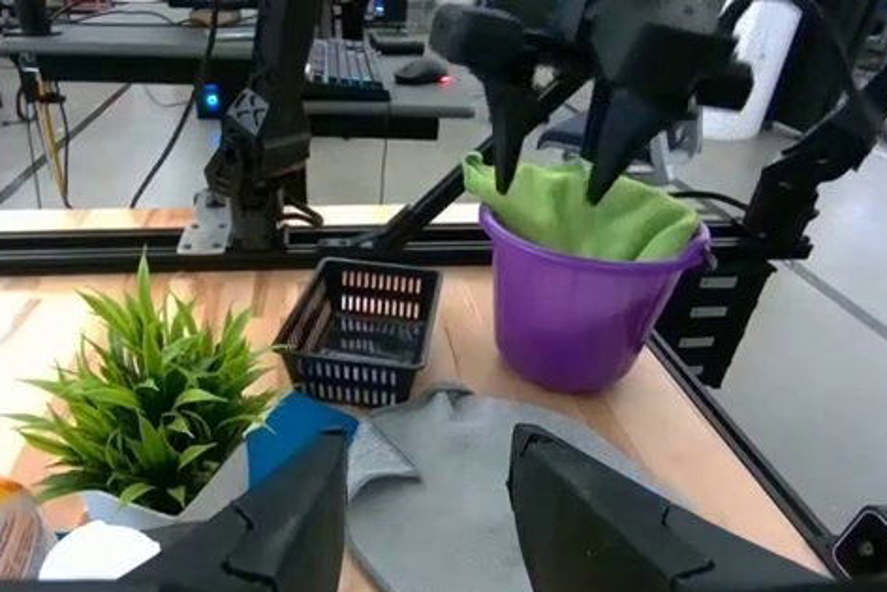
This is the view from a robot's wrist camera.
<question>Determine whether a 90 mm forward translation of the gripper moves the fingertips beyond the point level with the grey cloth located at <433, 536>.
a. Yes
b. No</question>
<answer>b</answer>
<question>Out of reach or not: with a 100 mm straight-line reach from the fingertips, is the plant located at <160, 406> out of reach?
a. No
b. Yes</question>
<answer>b</answer>
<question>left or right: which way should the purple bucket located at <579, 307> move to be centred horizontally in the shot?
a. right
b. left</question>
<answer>b</answer>
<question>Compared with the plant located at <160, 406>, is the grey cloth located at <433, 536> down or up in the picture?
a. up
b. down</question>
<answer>b</answer>
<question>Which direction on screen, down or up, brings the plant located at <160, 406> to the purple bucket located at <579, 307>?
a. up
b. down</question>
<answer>a</answer>
